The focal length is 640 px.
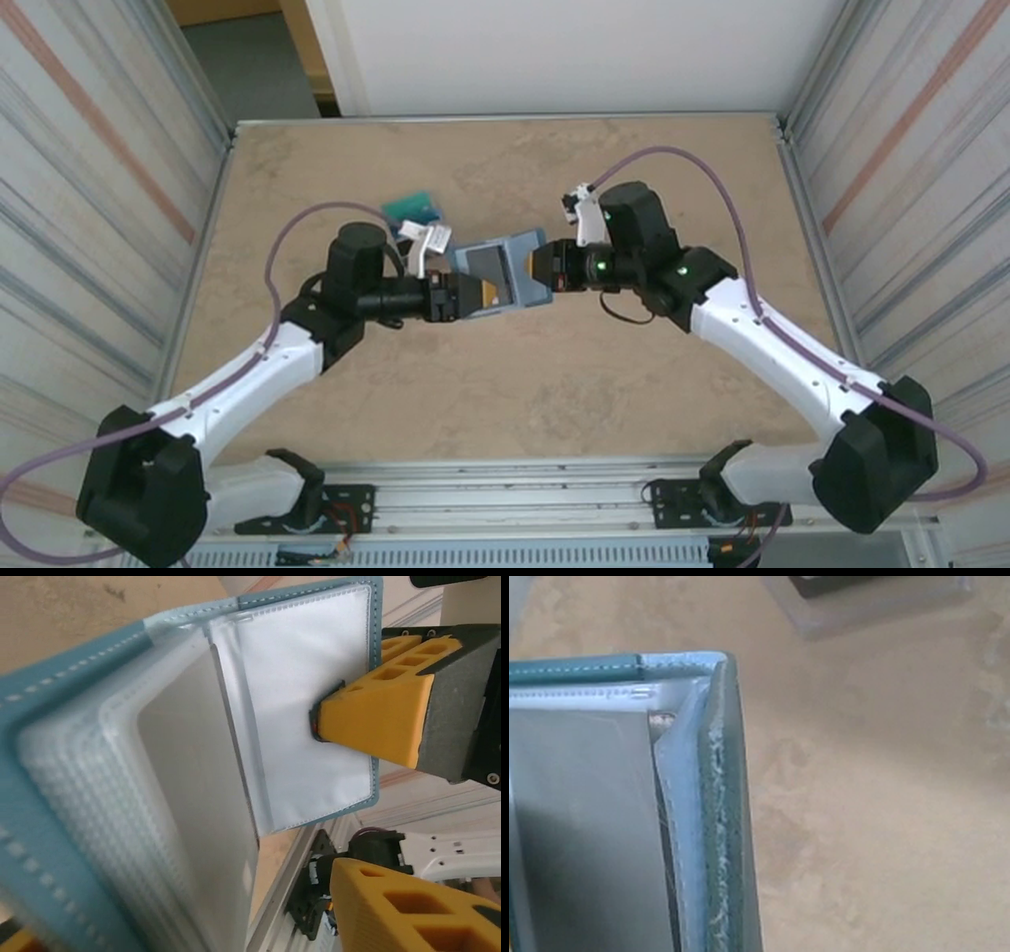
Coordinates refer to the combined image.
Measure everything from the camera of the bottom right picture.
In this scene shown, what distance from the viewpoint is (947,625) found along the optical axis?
1.110ft

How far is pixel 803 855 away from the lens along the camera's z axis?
0.358 meters

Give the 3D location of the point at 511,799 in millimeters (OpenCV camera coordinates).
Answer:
(-61, 9, 152)

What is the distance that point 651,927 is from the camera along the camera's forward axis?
14.2 centimetres

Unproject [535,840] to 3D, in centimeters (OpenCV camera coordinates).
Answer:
(-5.5, 1.8, 15.2)

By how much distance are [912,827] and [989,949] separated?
6.7 cm

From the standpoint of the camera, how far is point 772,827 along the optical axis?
375mm

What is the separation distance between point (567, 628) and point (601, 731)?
1.568 feet

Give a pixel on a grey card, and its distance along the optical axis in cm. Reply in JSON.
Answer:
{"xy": [584, 840], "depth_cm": 14.4}

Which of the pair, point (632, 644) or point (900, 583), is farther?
point (632, 644)

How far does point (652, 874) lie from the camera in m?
0.137

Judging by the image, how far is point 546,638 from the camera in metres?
0.593

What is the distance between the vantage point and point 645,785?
132 mm

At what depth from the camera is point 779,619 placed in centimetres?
41.4

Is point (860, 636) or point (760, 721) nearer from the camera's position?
point (860, 636)

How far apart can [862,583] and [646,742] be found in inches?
10.53

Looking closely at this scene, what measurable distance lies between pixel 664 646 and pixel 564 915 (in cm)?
35.0
